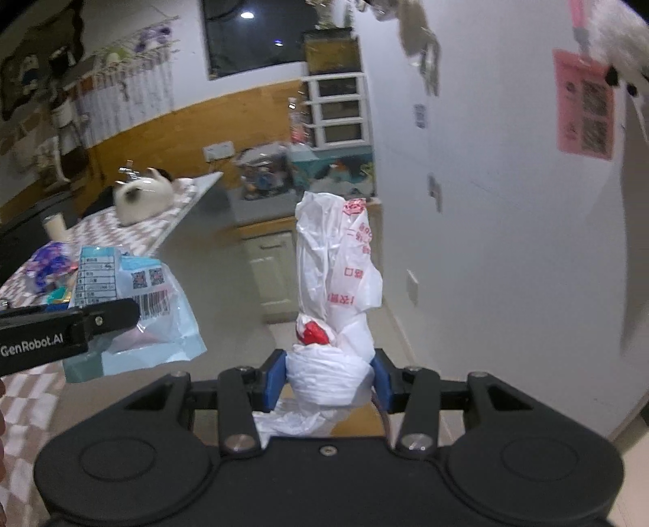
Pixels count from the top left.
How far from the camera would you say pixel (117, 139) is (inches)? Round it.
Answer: I'd estimate 52 inches.
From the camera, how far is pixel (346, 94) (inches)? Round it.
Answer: Roughly 38 inches from the viewpoint.
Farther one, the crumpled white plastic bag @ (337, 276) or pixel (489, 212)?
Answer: Pixel (489, 212) sits farther back.
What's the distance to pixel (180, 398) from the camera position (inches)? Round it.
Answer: Looks like 3 inches.
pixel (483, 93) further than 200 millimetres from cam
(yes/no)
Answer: Yes
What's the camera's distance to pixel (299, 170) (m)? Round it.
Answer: The depth is 1.11 metres.
